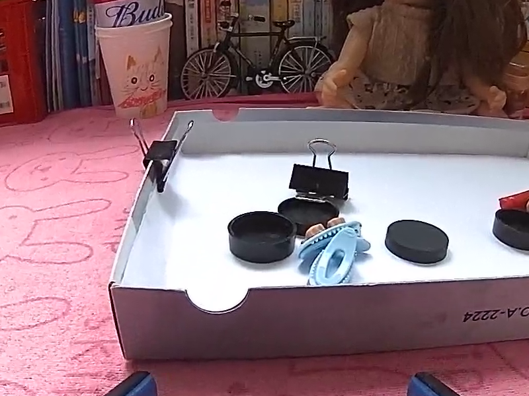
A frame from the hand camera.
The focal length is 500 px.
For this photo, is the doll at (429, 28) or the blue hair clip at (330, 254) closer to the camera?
the blue hair clip

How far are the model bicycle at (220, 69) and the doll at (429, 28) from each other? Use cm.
about 22.4 centimetres

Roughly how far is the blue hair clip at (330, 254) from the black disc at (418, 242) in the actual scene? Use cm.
about 5.3 centimetres

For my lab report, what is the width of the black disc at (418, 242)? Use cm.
about 3.2 centimetres

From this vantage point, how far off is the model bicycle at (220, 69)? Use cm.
about 50.1 centimetres

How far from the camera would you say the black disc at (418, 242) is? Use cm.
about 24.5 centimetres

